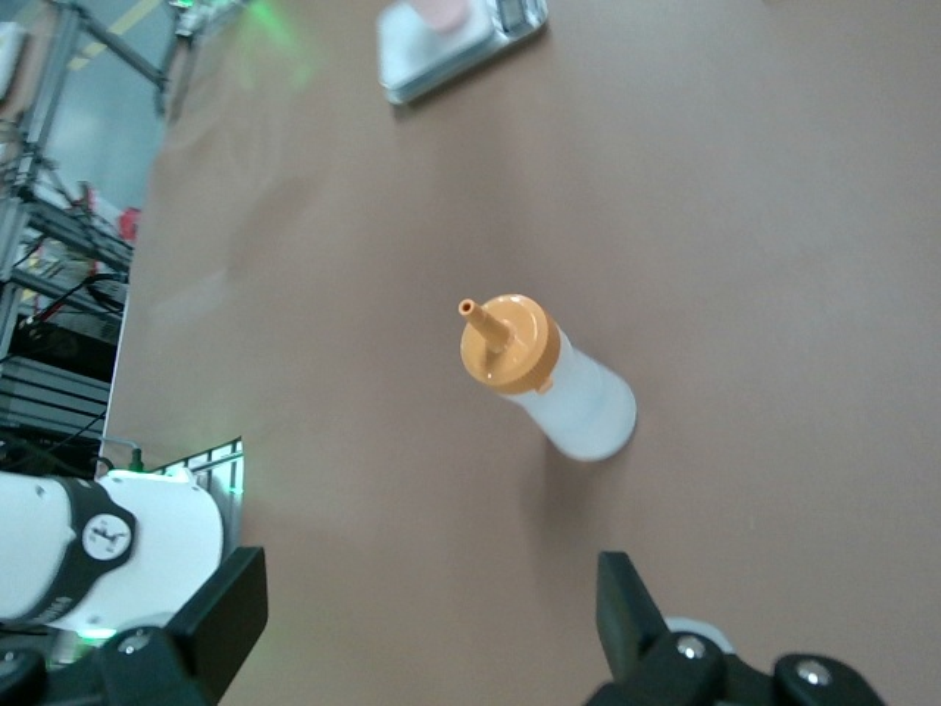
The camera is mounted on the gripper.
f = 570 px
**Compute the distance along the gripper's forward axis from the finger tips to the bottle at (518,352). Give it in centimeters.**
14.1cm

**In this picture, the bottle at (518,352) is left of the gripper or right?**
right

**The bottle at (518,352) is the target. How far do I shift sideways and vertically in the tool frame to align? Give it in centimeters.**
right by 3.5cm, then up by 4.6cm

